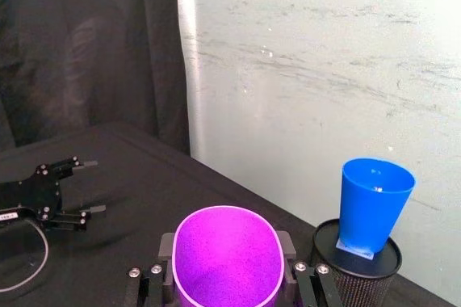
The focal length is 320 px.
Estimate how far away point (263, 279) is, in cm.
16.0
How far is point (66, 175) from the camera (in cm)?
43.9
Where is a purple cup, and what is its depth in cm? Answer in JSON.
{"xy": [227, 251], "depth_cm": 16.8}
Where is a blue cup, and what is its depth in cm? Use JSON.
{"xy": [362, 222], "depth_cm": 30.1}
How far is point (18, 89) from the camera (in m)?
0.75
